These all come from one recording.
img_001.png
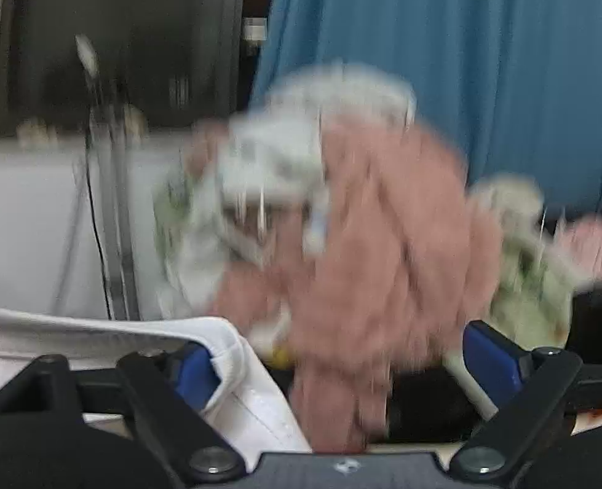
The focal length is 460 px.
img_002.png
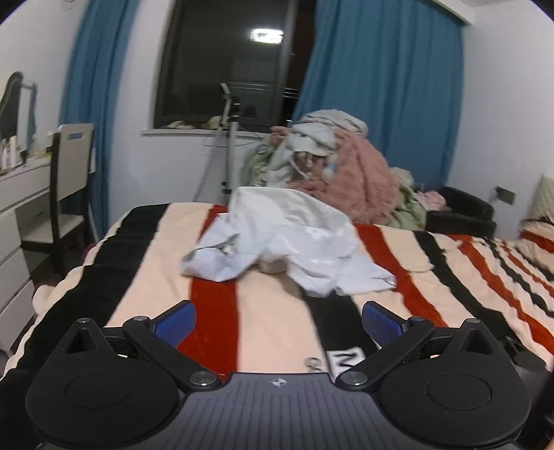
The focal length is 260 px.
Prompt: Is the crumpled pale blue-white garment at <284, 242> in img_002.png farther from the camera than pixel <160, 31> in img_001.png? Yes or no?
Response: No

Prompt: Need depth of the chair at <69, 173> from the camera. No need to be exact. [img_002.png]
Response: Approx. 887 millimeters

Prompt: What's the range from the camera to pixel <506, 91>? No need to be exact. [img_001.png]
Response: Approx. 1364 millimeters

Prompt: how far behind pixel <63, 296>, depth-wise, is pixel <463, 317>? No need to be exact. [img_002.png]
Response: Approx. 160 millimeters

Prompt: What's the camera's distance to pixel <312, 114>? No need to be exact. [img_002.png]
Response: Approx. 1389 millimeters

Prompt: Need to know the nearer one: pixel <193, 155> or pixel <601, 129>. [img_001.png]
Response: Pixel <193, 155>

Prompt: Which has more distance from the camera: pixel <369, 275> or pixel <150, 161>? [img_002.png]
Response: Pixel <150, 161>

